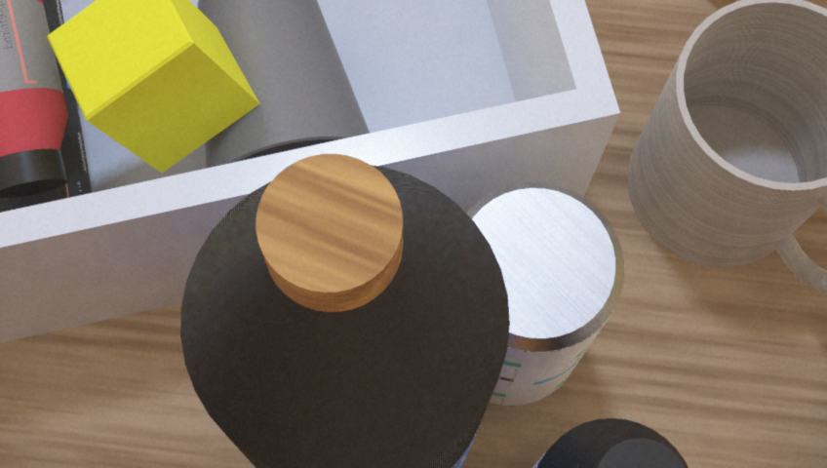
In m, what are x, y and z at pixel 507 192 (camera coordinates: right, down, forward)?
(0.035, -0.016, 0.446)

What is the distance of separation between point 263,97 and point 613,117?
0.149 m

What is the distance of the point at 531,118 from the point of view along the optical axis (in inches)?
18.02

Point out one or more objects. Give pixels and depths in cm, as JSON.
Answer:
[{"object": "bottle", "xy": [346, 321], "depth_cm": 25.9}]

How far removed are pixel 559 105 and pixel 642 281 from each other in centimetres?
13.6

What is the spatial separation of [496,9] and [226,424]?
0.335 m

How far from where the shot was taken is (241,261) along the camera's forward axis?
0.281 meters

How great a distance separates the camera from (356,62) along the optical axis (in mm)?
593

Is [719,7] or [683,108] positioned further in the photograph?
[719,7]

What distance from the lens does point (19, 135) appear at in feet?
1.581

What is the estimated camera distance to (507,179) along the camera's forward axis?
1.646ft

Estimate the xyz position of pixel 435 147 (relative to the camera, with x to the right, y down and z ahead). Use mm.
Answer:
(8, -33, 453)

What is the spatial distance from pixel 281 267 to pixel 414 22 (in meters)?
0.380

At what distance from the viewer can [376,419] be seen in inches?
11.28

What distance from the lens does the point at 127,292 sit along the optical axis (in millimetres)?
524

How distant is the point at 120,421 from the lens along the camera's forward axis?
0.539m

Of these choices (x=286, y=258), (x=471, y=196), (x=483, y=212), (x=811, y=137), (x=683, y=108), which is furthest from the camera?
(x=811, y=137)

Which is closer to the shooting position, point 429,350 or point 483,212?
point 429,350
